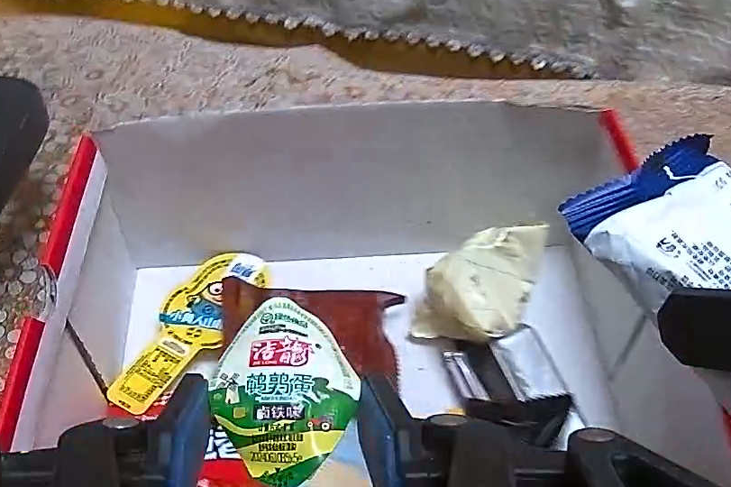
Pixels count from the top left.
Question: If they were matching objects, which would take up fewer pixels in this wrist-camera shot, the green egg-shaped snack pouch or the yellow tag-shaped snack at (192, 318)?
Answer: The yellow tag-shaped snack

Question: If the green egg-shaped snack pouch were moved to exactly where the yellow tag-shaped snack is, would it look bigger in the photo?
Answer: No

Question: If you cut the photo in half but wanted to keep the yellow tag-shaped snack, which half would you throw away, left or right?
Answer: Right

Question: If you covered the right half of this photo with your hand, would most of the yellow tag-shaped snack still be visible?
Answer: Yes

